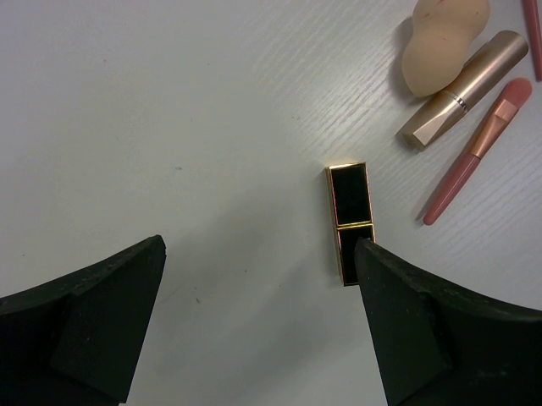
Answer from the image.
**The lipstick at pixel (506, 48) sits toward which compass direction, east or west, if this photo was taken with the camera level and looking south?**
West.

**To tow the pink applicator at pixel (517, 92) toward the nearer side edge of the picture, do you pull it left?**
No.

